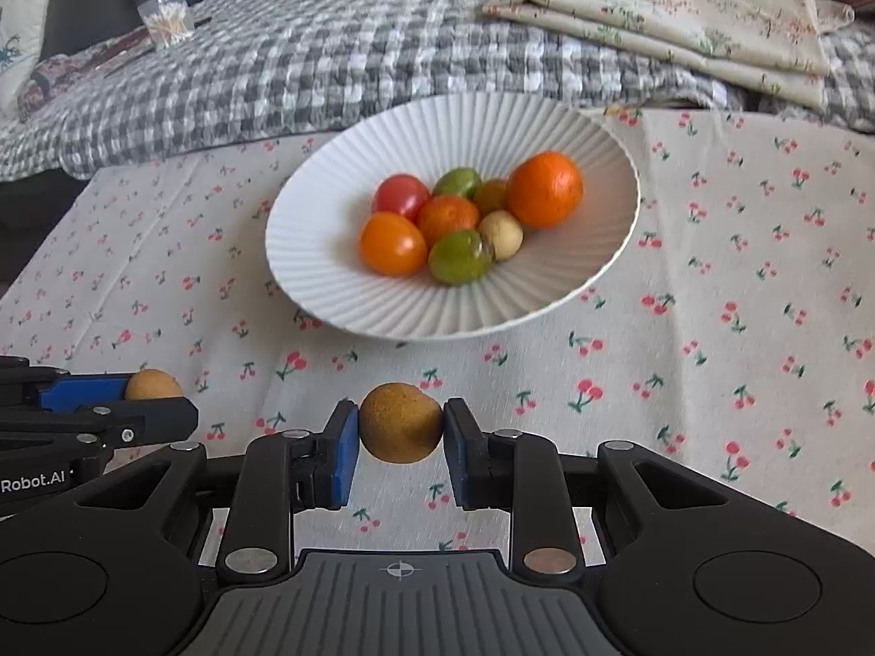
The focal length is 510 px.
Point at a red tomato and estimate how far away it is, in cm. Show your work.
Pixel: (402, 194)
Opposite edges: (377, 190), (426, 201)
Size in pixels = √((426 − 377)² + (201 − 190)²) = 50 px
Real size ≈ 3.0 cm
Distance from the camera = focal length × real size ÷ size in pixels = 510 × 3.0 ÷ 50 = 30.6 cm
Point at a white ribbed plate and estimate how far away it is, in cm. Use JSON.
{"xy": [490, 132], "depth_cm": 33.4}
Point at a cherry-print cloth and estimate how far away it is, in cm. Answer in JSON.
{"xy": [763, 336], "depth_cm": 21.1}
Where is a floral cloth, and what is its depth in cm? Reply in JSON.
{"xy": [733, 12], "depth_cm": 34.7}
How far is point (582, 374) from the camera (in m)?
0.230
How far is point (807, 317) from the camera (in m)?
0.206
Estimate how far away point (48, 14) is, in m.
0.953
